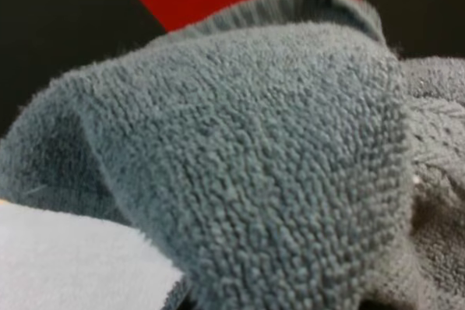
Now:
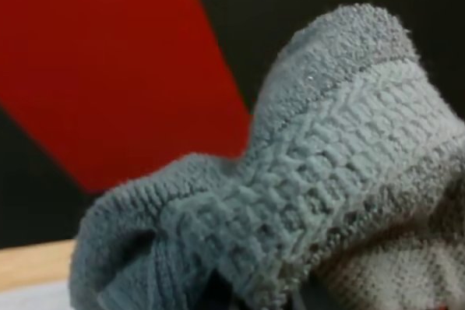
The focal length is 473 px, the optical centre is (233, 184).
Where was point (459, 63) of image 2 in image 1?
out of view
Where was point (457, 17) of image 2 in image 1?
out of view
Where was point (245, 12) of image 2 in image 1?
out of view
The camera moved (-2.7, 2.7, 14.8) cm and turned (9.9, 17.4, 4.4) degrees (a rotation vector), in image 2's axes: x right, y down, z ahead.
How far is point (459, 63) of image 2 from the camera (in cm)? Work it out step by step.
Same point in image 1: out of view, so can't triangulate
Estimated depth ≈ 56.5 cm
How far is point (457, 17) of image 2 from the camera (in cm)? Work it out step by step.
Same point in image 1: out of view, so can't triangulate
Estimated depth ≈ 51.9 cm
